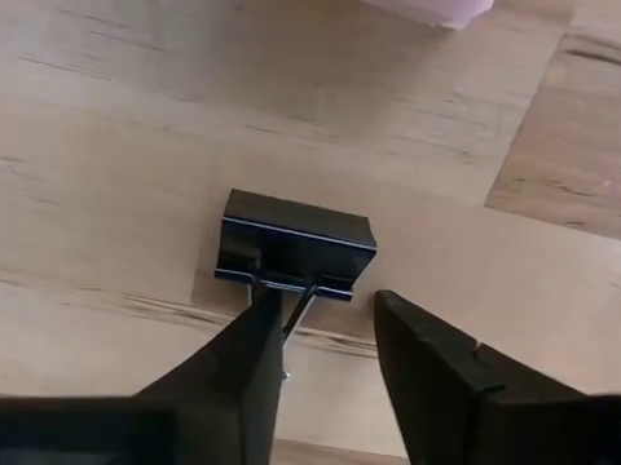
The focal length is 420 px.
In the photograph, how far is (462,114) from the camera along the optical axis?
9.2 cm

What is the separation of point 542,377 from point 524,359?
6.7cm

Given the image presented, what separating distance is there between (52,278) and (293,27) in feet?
0.28

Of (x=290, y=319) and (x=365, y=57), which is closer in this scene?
(x=365, y=57)

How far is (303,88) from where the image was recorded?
8.8cm

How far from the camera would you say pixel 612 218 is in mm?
105

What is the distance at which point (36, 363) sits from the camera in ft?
0.38

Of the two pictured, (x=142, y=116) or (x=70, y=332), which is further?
(x=70, y=332)

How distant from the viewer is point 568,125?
0.09m

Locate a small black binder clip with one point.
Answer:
(298, 242)

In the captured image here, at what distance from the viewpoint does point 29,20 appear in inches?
3.13

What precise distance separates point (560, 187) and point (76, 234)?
116mm

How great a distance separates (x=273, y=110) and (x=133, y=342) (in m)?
0.07

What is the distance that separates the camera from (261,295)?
0.10 m

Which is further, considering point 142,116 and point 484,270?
point 484,270

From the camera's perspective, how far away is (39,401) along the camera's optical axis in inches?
1.34

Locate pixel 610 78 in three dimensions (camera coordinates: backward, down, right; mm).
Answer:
(-91, -33, 63)

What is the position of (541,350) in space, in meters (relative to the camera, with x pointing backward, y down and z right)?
(-0.122, 0.034, 0.066)
